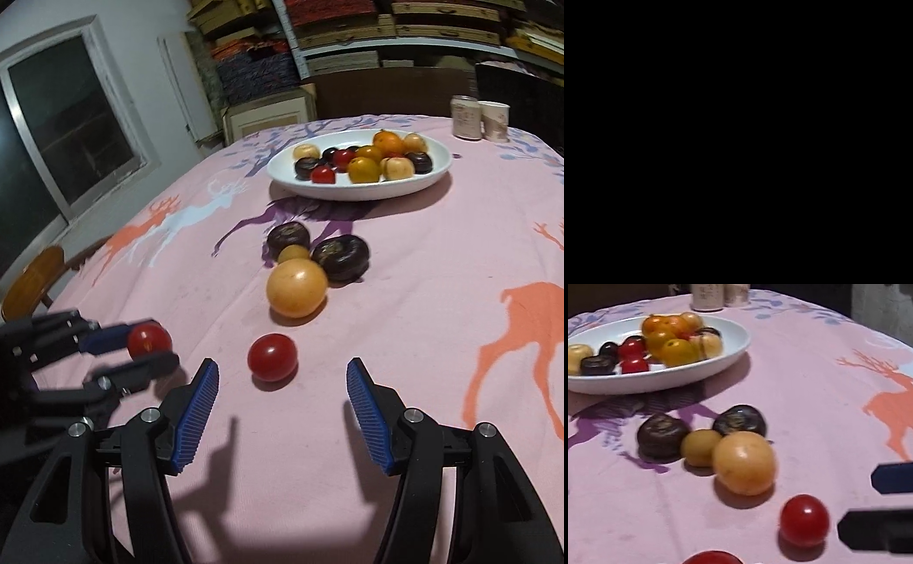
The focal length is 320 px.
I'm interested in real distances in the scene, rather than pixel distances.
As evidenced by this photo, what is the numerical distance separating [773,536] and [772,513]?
0.061 feet

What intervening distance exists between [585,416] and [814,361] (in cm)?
28.2

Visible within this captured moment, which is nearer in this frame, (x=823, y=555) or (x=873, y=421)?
(x=823, y=555)

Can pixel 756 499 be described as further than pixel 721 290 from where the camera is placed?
No

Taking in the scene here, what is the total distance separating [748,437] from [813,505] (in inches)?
2.44

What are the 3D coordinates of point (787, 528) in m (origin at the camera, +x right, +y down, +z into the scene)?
(0.026, 0.054, 0.162)

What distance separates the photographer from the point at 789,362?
401 mm

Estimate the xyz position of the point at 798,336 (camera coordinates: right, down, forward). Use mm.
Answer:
(93, -142, 492)

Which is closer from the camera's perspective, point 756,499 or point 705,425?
point 756,499

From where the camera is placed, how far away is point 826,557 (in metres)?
0.165

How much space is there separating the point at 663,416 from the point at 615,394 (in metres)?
0.102

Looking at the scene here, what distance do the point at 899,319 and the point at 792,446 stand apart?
1674 millimetres

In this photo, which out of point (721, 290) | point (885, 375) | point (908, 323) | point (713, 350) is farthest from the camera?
point (908, 323)

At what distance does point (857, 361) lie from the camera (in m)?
0.417

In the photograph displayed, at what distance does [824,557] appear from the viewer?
0.164 m

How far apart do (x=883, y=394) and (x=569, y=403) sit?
0.347 m

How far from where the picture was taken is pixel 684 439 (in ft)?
0.742

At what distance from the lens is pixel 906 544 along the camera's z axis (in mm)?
101

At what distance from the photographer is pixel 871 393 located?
13.45 inches

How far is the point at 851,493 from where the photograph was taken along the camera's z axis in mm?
211

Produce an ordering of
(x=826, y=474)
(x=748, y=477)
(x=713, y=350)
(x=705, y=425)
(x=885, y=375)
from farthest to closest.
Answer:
1. (x=885, y=375)
2. (x=713, y=350)
3. (x=705, y=425)
4. (x=826, y=474)
5. (x=748, y=477)

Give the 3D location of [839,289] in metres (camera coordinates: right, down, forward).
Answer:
(0.583, -0.813, 1.696)

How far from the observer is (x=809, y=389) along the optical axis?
1.110ft
